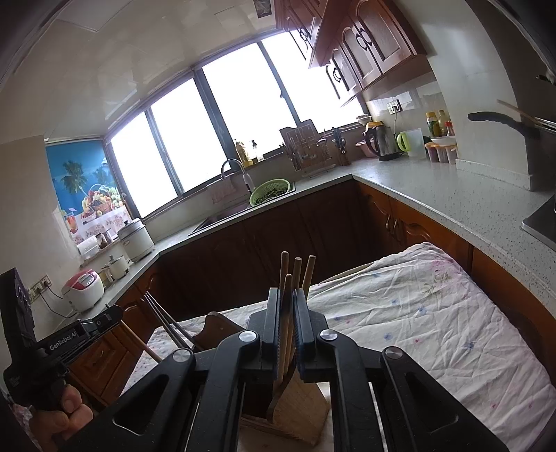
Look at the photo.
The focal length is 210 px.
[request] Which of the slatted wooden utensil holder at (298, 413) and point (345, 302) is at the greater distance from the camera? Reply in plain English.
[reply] Of the slatted wooden utensil holder at (298, 413) and point (345, 302), the one farther from the camera is point (345, 302).
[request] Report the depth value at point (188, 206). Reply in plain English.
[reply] The range from the camera to point (188, 206) is 186.7 centimetres.
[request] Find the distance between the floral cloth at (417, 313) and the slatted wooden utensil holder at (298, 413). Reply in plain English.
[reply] As the crow flies, the floral cloth at (417, 313) to the slatted wooden utensil holder at (298, 413) is 24.8 centimetres.
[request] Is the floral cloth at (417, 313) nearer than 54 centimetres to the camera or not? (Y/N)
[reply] Y
